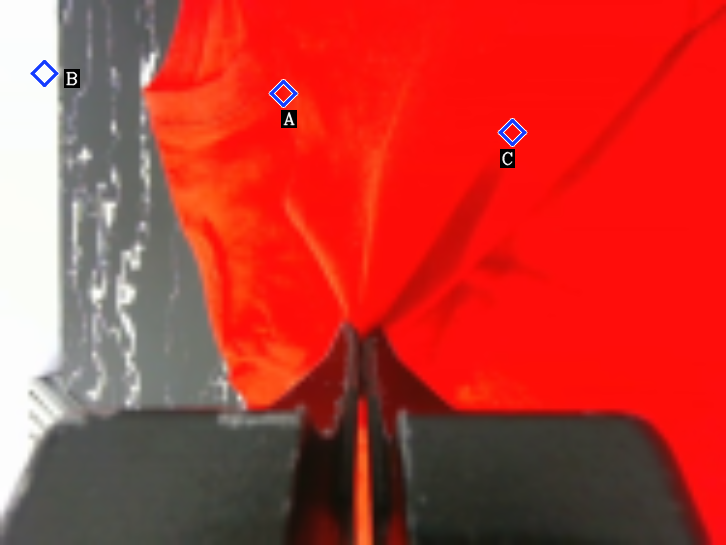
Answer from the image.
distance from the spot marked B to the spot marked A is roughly 25.1 centimetres
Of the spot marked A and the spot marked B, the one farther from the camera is the spot marked B.
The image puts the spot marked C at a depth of 16.0 centimetres.
